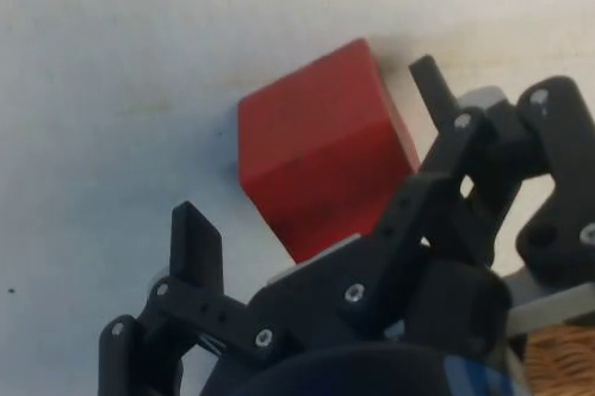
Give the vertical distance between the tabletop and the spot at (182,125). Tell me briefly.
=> Its height is 0.0 centimeters.
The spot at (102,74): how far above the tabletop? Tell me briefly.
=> Its height is 0.0 centimeters.
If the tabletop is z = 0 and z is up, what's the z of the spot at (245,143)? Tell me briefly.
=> Its height is 3.0 centimeters.
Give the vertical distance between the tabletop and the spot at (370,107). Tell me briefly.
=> Its height is 4.4 centimeters.
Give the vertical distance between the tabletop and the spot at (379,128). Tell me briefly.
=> It's 5.2 centimeters up.
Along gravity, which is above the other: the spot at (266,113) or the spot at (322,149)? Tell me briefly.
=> The spot at (322,149) is higher.
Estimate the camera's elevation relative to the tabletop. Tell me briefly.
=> The camera is at 23.0 centimeters.
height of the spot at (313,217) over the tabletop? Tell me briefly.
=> It's 5.2 centimeters up.
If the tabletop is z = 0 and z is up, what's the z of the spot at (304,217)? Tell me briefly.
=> Its height is 5.2 centimeters.
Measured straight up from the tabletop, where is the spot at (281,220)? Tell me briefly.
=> Its height is 5.1 centimeters.
